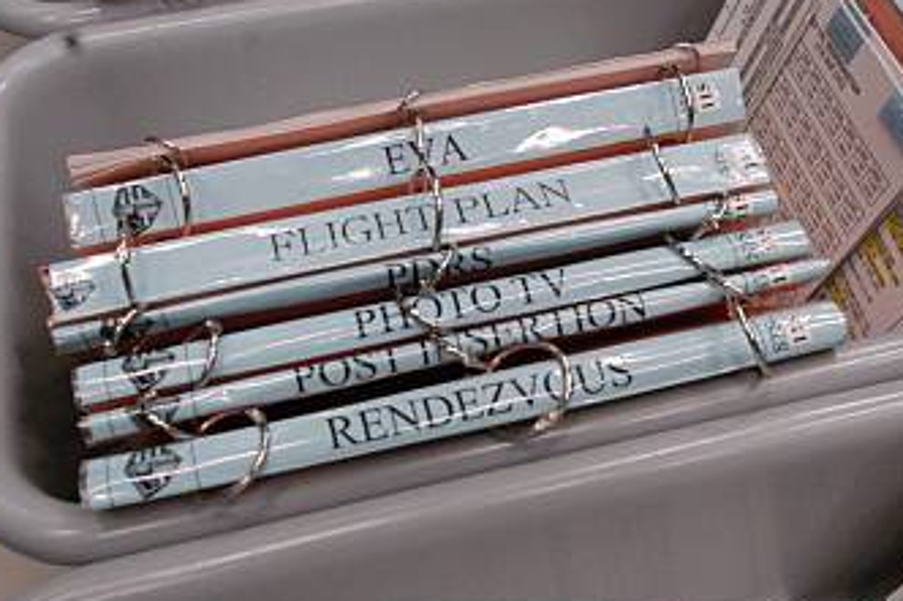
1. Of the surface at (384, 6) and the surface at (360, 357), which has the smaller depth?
The nearer one is the surface at (360, 357).
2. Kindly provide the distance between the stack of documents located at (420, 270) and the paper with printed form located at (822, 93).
About 7.4 inches apart.
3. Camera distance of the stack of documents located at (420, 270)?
18.8 inches, roughly.
